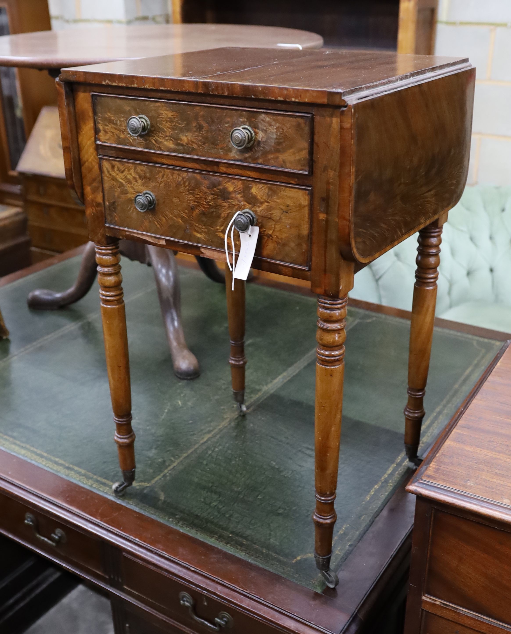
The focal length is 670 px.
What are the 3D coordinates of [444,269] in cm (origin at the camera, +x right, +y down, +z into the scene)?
(60, -15, 214)

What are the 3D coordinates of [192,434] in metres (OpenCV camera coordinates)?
(-0.14, 0.26, 1.48)

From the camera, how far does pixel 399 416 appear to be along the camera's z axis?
1525mm

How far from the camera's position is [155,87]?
95 centimetres

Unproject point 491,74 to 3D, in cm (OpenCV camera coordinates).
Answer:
(77, -79, 221)

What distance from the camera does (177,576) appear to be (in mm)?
1121

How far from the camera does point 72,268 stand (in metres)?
2.35

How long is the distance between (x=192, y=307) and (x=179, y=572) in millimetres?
1093

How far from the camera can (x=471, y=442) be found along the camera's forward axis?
90 cm

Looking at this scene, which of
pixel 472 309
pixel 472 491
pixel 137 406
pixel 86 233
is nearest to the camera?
pixel 472 491

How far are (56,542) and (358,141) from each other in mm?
969

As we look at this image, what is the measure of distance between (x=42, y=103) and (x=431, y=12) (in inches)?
75.1

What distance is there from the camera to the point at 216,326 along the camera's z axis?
6.48 feet

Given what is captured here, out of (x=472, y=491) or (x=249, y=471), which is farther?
(x=249, y=471)

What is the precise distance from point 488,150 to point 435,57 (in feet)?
4.36

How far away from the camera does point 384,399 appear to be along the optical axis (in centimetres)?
159

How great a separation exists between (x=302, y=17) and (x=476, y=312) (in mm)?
1350

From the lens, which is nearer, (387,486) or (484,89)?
(387,486)

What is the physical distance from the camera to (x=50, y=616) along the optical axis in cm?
176

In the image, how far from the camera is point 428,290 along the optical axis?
1224 mm

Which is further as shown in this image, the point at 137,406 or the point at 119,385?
the point at 137,406

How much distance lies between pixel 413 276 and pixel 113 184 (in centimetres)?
120

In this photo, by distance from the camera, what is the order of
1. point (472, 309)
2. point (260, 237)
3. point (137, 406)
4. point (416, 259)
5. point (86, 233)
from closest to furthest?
point (260, 237), point (416, 259), point (137, 406), point (472, 309), point (86, 233)
